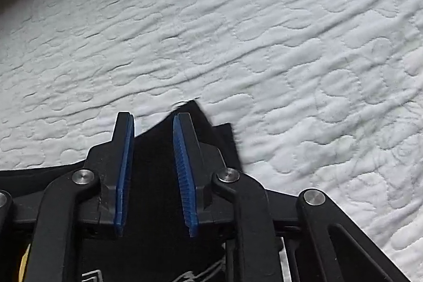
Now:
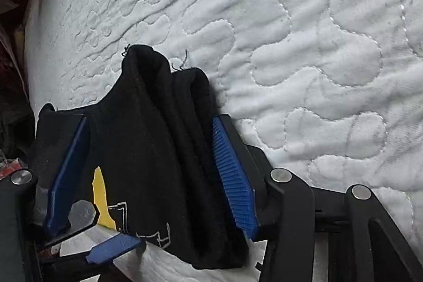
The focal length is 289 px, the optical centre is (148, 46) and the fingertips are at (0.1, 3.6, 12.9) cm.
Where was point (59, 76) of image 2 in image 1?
out of view
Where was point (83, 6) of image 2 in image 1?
[48, 69]
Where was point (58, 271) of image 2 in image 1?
out of view
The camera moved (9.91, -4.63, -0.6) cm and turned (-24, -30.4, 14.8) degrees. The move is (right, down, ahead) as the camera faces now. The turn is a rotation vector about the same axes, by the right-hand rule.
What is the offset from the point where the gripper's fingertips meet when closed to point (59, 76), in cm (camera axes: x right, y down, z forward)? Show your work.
Match in image 1: out of view, so can't triangulate
Depth by eye ≈ 35.5 cm
Right of the camera ≈ -11.4 cm
Down from the camera ≈ 3.9 cm
From the fingertips = (right, down, depth) − fingertips = (-11.4, 3.9, 35.5) − (0.1, 3.6, 12.9) = (-11.5, 0.3, 22.6) cm
Between the fingers? no
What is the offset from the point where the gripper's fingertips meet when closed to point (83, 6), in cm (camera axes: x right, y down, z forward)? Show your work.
Match in image 1: (48, 69)
Lens distortion: small
Without the rotation = (48, 69) rotated by (24, 30.4, -14.8) degrees = (198, -51)
Shift in x = 198 − 83 = 115 px
Pixels from centre = 198 − 148 = 50 px
Depth = (focal length × move right − pixels from centre × move ahead) / shift = (289 × 9.91 − 50 × (-0.6)) / 115 = (2863.99 − (-30)) / 115 = 2893.99 / 115 = 25.2 cm
Right of the camera ≈ -5.8 cm
Down from the camera ≈ -3.6 cm
From the fingertips = (right, down, depth) − fingertips = (-5.8, -3.6, 25.2) − (0.1, 3.6, 12.9) = (-5.9, -7.2, 12.3) cm
Between the fingers? no
